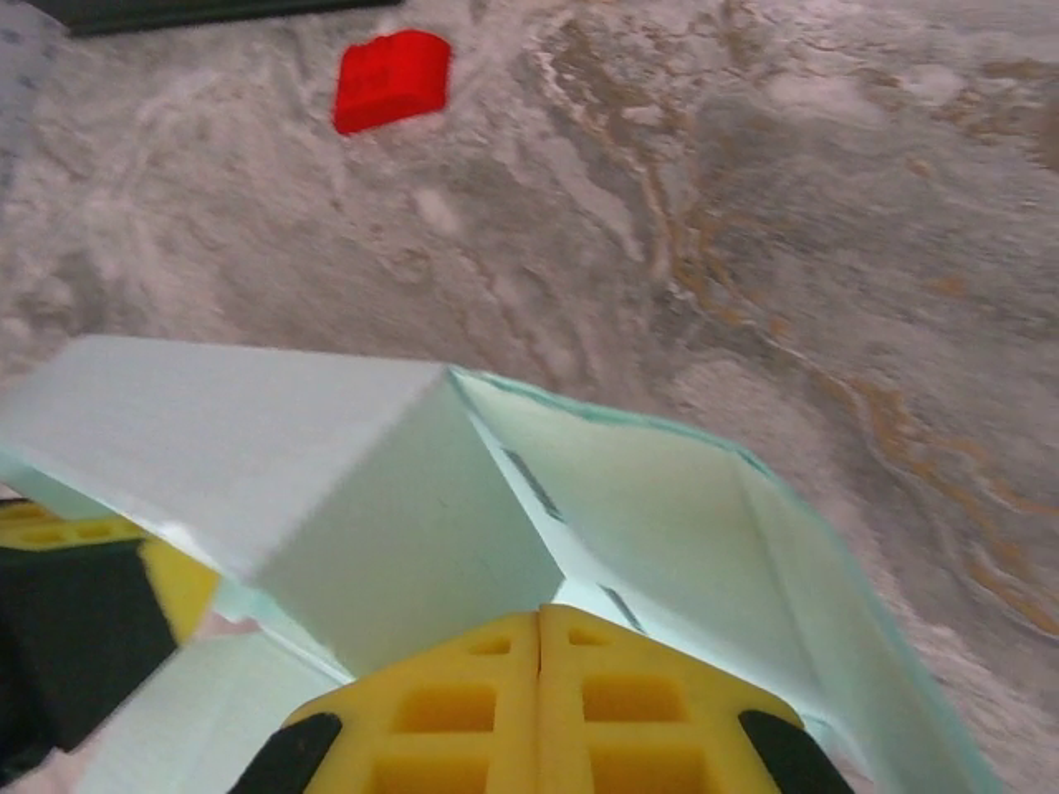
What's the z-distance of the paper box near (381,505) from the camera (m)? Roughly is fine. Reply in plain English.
The paper box near (381,505) is at a depth of 0.10 metres.
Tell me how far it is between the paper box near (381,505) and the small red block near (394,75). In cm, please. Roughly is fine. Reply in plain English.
As the crow flies, the paper box near (381,505) to the small red block near (394,75) is 25 centimetres.
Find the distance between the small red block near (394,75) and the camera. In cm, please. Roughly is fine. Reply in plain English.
The small red block near (394,75) appears at a camera distance of 29 centimetres.
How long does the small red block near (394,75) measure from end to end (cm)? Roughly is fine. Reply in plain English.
At full length, the small red block near (394,75) measures close to 6 centimetres.
